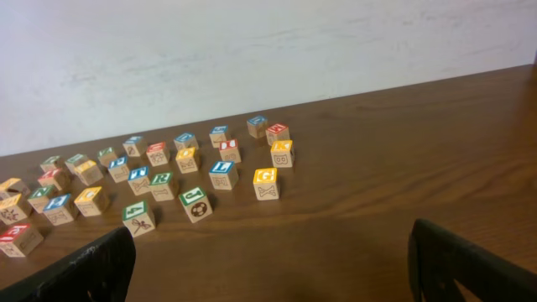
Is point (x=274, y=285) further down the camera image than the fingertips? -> Yes.
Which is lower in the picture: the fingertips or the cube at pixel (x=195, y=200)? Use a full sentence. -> The fingertips are lower in the picture.
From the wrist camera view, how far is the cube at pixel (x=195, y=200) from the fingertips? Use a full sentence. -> The cube at pixel (x=195, y=200) lies roughly 0.26 metres from the fingertips.
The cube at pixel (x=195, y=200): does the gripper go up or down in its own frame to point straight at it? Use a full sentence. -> In the gripper frame, the vertical direction toward the cube at pixel (x=195, y=200) is down.
